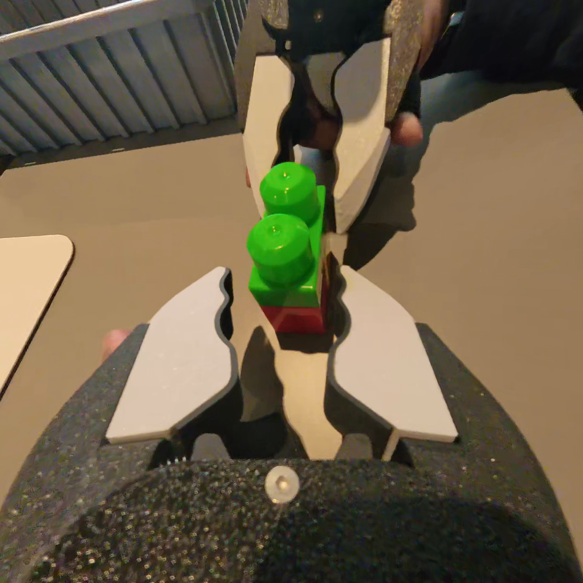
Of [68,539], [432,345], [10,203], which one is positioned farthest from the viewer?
[10,203]

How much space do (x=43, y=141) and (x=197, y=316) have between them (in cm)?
40.4

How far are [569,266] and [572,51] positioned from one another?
18.1cm

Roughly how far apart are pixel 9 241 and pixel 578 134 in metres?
0.484

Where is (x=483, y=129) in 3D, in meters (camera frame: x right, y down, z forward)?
(0.153, -0.129, 0.230)

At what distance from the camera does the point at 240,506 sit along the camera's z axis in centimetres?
4.6

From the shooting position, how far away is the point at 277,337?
175mm

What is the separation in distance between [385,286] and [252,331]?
90 mm

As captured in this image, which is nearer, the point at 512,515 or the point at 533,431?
the point at 512,515

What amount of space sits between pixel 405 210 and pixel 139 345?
0.191m

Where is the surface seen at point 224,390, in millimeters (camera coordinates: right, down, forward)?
(-17, 26, 72)

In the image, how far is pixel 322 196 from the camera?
0.491 ft

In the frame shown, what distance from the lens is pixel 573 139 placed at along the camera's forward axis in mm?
210

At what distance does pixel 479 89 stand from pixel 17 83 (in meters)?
0.440

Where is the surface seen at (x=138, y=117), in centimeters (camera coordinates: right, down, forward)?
(-16.7, -18.9, 30.6)

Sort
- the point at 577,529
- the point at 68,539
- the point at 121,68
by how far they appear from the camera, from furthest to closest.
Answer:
1. the point at 121,68
2. the point at 577,529
3. the point at 68,539

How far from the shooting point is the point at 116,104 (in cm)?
29.5

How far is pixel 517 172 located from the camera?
20.5 centimetres

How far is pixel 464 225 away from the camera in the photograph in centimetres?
19.1

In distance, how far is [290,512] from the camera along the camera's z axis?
45mm

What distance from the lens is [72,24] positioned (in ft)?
0.741

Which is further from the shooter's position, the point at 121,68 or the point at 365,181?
the point at 121,68
